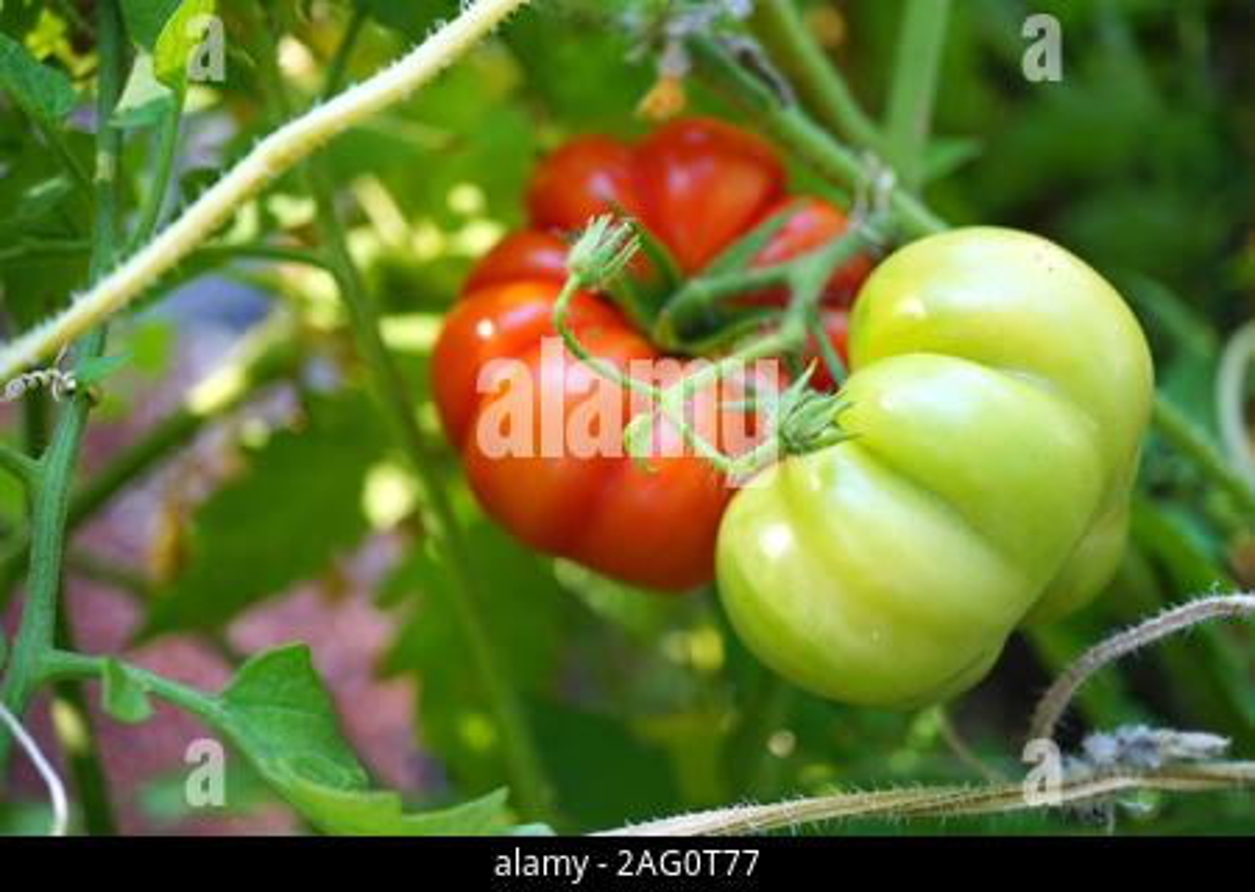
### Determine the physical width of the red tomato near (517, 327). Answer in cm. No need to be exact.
9 centimeters

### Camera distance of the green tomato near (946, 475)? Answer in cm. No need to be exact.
48 centimeters

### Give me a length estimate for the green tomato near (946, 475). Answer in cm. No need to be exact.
9 centimeters

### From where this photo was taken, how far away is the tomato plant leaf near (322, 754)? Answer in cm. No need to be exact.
47 centimeters

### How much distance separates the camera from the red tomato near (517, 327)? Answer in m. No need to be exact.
0.56 meters

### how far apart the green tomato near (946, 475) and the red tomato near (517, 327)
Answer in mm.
110 millimeters

